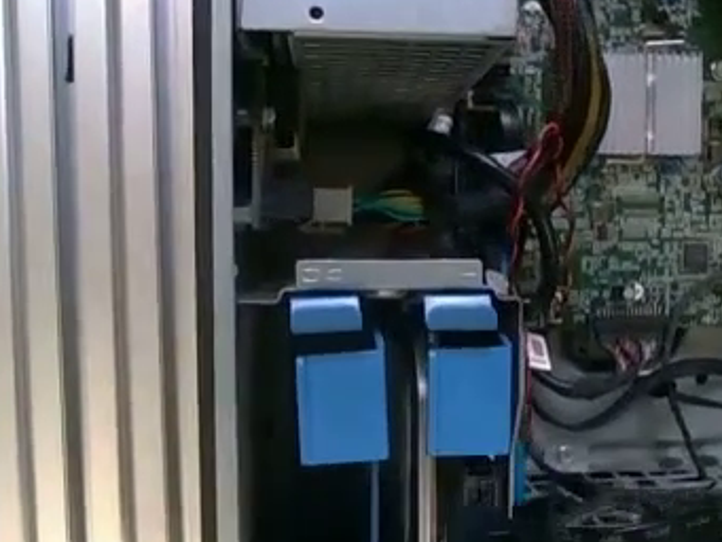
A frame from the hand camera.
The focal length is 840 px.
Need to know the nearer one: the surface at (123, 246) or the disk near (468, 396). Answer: The disk near (468, 396)
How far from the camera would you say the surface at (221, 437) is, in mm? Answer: 185 millimeters
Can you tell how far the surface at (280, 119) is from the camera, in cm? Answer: 21.9 centimeters
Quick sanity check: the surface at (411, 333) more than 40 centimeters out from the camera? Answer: No
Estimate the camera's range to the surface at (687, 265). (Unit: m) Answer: 0.340 meters
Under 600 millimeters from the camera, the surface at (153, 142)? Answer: Yes
